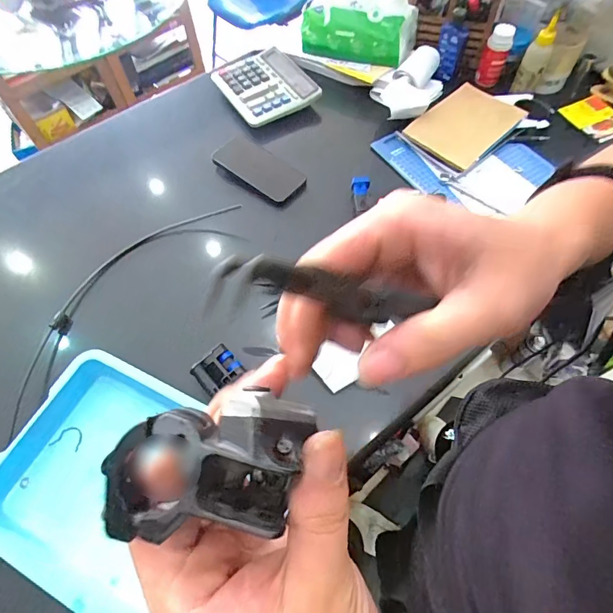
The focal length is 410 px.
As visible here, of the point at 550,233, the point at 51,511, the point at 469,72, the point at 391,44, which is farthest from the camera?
the point at 469,72

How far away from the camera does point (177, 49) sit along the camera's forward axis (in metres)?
1.719

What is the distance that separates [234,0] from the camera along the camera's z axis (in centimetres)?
175.4

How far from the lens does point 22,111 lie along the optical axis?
1.595 metres

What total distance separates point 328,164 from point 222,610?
67.4cm

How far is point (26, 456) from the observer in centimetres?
49.3

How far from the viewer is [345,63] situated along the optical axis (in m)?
0.816

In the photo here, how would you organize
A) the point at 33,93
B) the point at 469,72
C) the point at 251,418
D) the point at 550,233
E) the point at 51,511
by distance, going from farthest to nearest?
the point at 33,93, the point at 469,72, the point at 51,511, the point at 550,233, the point at 251,418

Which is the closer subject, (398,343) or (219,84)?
(398,343)

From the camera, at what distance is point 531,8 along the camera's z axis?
0.803 m

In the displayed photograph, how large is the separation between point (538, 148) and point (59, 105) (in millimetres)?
1724

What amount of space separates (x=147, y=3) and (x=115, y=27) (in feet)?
0.900

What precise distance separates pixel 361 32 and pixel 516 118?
1.100ft

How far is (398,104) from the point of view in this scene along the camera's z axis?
81.7 cm

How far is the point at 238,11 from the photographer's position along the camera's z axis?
191.6 cm

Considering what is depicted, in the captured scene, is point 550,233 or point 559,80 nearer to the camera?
point 550,233

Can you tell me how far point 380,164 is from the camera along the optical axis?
2.350ft

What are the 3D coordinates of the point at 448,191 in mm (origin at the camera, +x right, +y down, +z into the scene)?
(241, -195, 697)

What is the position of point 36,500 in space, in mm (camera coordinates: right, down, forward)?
(-326, 235, 498)

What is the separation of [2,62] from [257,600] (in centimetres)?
230.3

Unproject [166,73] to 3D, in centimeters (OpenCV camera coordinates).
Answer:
(-60.3, -100.6, 177.8)

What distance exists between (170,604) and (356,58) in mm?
913

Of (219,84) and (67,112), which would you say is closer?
(219,84)
